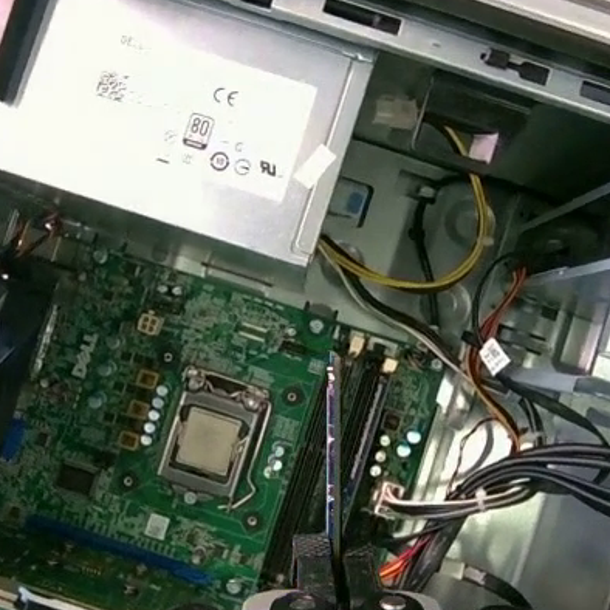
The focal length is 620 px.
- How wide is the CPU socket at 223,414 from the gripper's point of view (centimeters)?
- about 4.9 centimeters
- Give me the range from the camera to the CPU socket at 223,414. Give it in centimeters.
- about 34.9 centimeters
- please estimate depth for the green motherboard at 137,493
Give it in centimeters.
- about 35.2 centimeters
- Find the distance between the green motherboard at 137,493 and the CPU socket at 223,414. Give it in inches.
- about 2.7 inches
